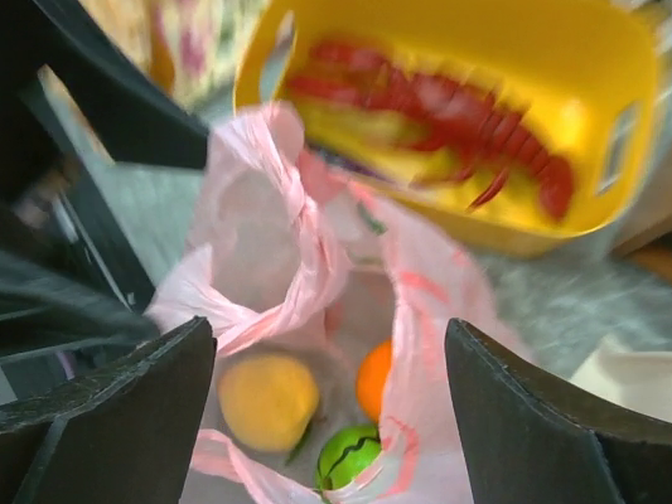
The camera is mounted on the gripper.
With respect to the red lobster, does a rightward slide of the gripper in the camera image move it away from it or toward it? toward it
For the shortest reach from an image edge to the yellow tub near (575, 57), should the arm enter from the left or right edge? right
